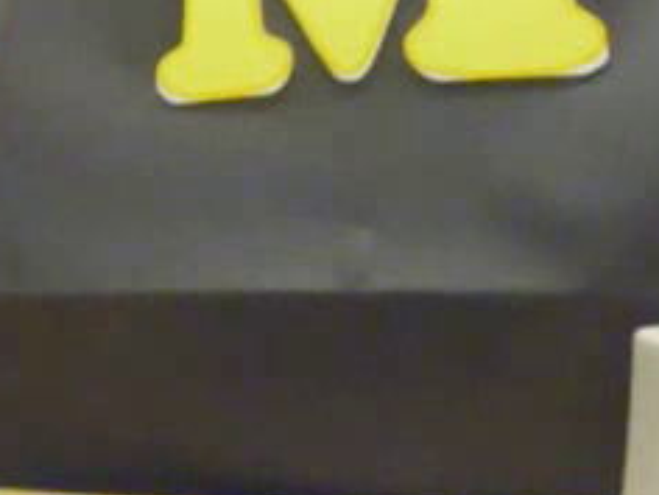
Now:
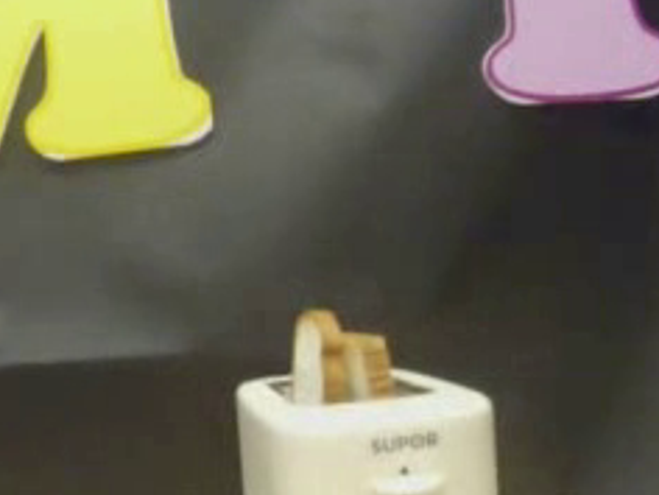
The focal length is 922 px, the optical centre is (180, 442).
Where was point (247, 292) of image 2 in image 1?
[642, 233]
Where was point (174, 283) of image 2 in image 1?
[565, 218]
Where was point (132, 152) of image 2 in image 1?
[521, 78]
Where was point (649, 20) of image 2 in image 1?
out of view
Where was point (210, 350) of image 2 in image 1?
[604, 291]
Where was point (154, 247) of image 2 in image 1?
[545, 181]
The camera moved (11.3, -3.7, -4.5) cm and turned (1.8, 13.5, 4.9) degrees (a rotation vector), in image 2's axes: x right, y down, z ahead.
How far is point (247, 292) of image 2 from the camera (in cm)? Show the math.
Match in image 1: (642, 233)
Lens distortion: too large to triangulate
Estimated depth ≈ 67.8 cm
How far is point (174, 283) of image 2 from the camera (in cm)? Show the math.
Match in image 1: (565, 218)
Lens distortion: too large to triangulate
Estimated depth ≈ 68.7 cm
